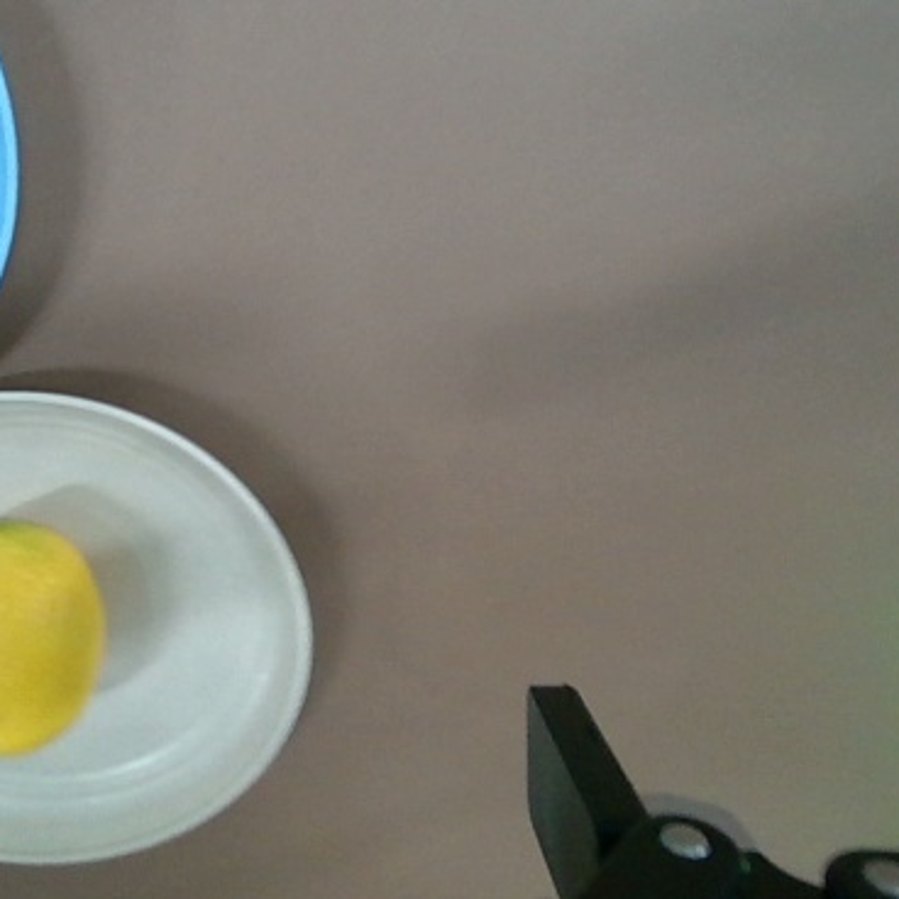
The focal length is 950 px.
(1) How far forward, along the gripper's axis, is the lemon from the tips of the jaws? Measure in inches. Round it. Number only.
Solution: 5
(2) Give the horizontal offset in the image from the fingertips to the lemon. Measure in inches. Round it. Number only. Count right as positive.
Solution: -3
